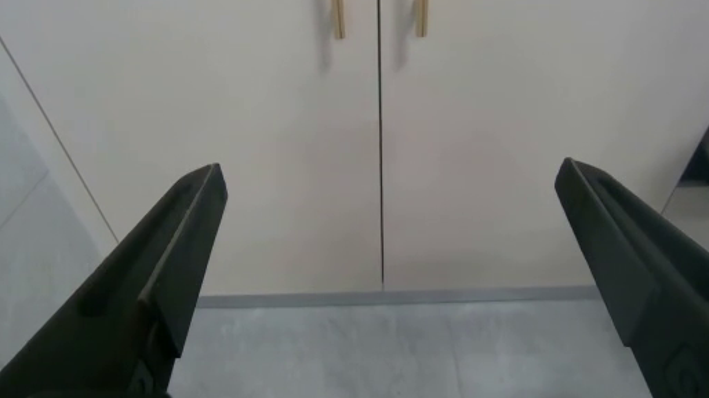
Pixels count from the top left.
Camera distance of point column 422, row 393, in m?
0.680
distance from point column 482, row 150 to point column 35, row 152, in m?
0.509
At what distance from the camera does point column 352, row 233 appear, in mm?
607
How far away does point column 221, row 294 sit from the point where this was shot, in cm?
68.4
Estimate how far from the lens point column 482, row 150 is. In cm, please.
51.7
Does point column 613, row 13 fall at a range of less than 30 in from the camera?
yes
